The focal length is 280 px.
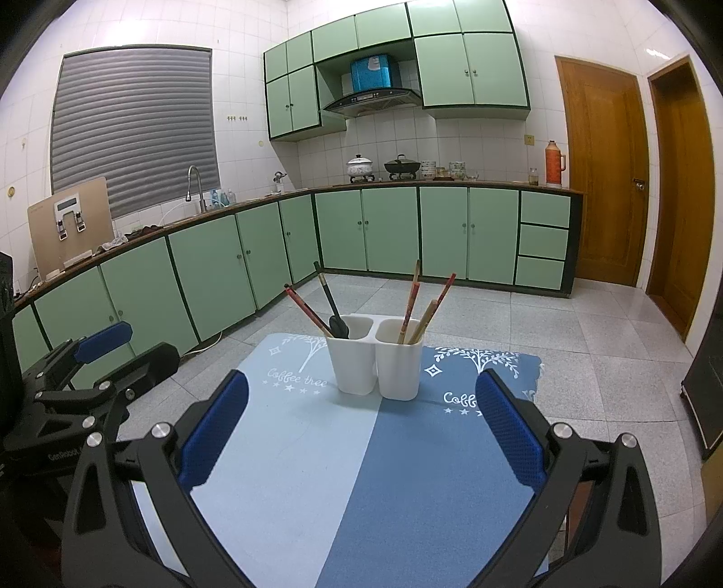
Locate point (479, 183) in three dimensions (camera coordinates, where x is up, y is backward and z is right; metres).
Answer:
(0.763, -1.662, 0.798)

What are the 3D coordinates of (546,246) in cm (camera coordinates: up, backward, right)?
(34.1, -159.8, 127.8)

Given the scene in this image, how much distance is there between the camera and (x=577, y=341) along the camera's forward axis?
1224mm

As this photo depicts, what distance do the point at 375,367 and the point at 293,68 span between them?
276.6cm

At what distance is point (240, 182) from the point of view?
2180 mm

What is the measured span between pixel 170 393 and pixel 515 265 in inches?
92.07

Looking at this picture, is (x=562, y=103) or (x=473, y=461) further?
(x=562, y=103)

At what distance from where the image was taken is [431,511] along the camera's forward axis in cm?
25.4

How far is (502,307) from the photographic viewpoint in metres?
1.672

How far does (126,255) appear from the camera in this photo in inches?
39.90

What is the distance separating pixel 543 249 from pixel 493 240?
0.382m

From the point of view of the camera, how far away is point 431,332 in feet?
5.037

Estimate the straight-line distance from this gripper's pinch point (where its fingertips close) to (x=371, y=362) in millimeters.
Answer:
308

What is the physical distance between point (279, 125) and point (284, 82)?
0.463 meters

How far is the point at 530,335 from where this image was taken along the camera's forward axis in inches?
53.49

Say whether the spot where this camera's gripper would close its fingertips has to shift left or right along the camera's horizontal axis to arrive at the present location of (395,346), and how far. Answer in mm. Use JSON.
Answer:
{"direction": "right", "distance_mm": 47}

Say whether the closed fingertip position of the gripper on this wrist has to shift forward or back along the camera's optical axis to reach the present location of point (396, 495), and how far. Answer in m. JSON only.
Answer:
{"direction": "forward", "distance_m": 0.153}

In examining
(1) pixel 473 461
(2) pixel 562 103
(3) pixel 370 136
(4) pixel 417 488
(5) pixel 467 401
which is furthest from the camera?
(3) pixel 370 136

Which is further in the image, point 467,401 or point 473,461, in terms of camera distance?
point 467,401

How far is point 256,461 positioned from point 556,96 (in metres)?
2.821

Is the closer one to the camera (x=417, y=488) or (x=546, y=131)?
(x=417, y=488)

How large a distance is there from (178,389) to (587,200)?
324.5 cm

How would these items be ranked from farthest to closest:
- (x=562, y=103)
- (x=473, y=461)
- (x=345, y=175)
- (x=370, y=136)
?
(x=345, y=175), (x=370, y=136), (x=562, y=103), (x=473, y=461)

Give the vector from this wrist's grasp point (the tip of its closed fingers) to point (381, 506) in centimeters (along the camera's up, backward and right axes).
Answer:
(-22.4, -14.0, 2.2)

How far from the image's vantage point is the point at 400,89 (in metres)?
1.645

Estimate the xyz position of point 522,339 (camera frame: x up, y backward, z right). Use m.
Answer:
(-0.240, -1.351, 0.893)

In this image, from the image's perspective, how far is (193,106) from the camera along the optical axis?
1545mm
